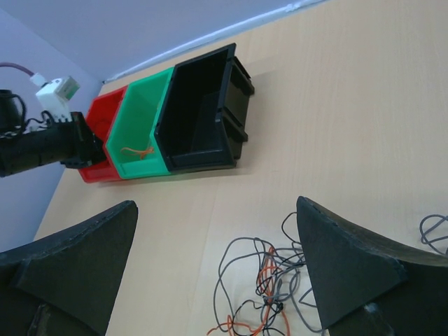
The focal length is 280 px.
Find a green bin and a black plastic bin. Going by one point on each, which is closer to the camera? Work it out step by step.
Green bin: pixel (137, 117), depth ~ 53.2 cm
Black plastic bin: pixel (201, 136), depth ~ 47.1 cm
Depths: 47.1 < 53.2
Closer: black plastic bin
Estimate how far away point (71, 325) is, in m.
0.09
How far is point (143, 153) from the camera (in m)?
0.52
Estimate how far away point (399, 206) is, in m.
0.27
